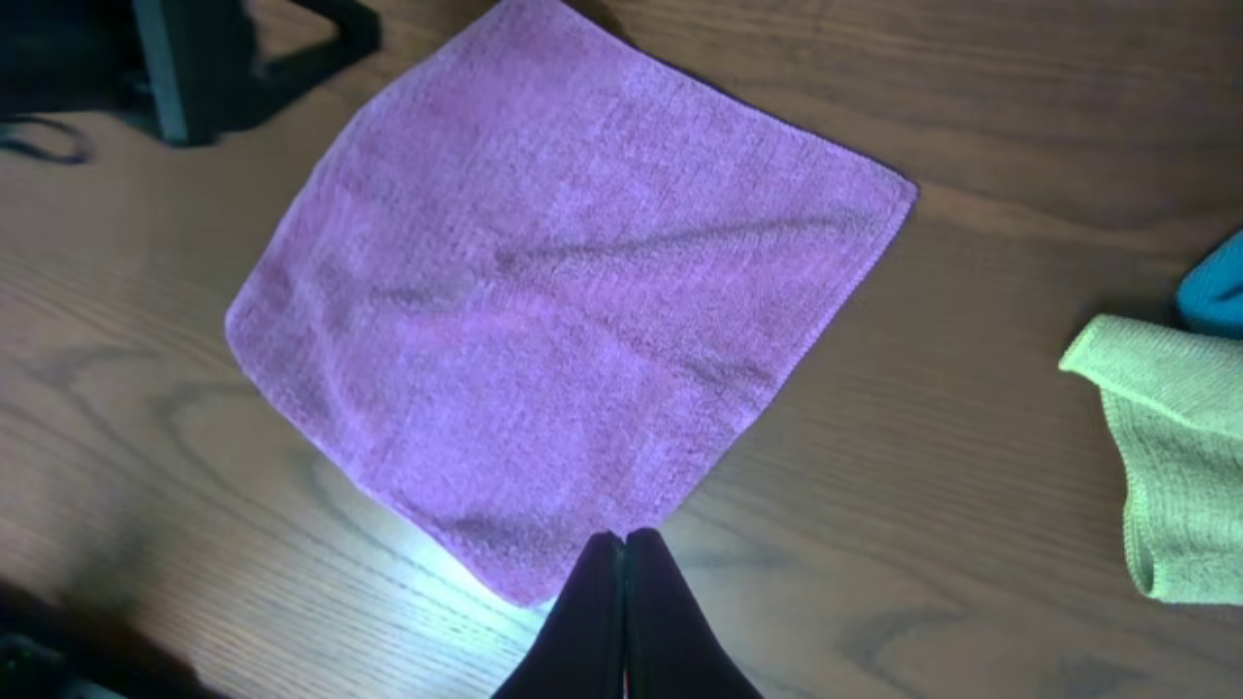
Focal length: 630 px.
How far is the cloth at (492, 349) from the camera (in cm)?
35.5
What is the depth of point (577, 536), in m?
0.346
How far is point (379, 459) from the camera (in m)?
0.373
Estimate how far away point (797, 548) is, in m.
0.321
